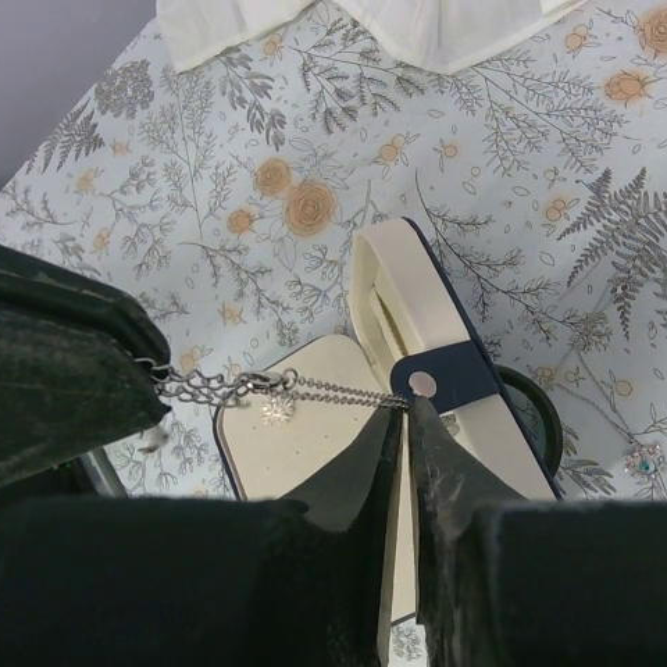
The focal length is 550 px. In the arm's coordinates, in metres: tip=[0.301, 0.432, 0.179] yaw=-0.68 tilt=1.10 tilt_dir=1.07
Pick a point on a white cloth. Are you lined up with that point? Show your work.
White cloth: at (439, 35)
Spot straight below the gripper: (406, 407)
Gap right in the image ≈ -0.033 m (measured in the arm's xy plane; from this camera angle, the point appears right of the landing spot)
Gap up in the image ≈ 0.247 m
Image right, in the arm's axes = (cos(yaw), sin(yaw)) = (cos(-0.68), sin(-0.68)) = (0.778, -0.629)
Image up, in the arm's axes = (-sin(yaw), cos(yaw)) = (0.629, 0.778)
Move = gap right · image right + gap up · image up = -0.033 · (0.778, -0.629) + 0.247 · (0.629, 0.778) = (0.130, 0.213) m
Target = tip + move = (0.301, 0.432) + (0.130, 0.213) = (0.431, 0.645) m
Length of the move = √(0.130² + 0.213²) = 0.250 m
Lined up (within 0.02 m)? 0.250 ≥ 0.02, so no
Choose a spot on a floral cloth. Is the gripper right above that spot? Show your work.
Floral cloth: at (624, 186)
Spot straight below the gripper: (406, 407)
Gap right in the image ≈ 0.070 m
Gap up in the image ≈ 0.131 m
Image right, in the arm's axes = (cos(yaw), sin(yaw)) = (cos(-0.68), sin(-0.68)) = (0.778, -0.629)
Image up, in the arm's axes = (-sin(yaw), cos(yaw)) = (0.629, 0.778)
Move = gap right · image right + gap up · image up = 0.070 · (0.778, -0.629) + 0.131 · (0.629, 0.778) = (0.137, 0.058) m
Target = tip + move = (0.301, 0.432) + (0.137, 0.058) = (0.438, 0.490) m
Length of the move = √(0.137² + 0.058²) = 0.149 m
Lined up (within 0.02 m)? 0.149 ≥ 0.02, so no
